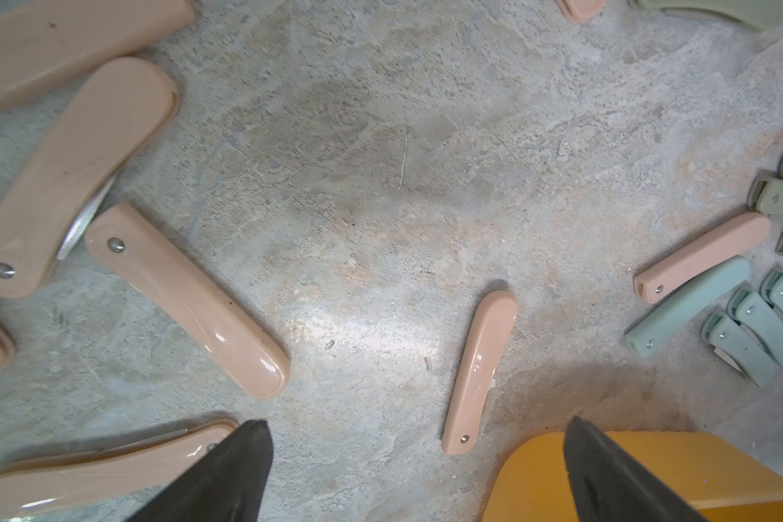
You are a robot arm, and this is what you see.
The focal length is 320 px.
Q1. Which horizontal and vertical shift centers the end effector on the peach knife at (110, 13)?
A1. Left: 3.9 inches; up: 4.2 inches

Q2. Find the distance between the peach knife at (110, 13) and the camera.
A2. 4.0 inches

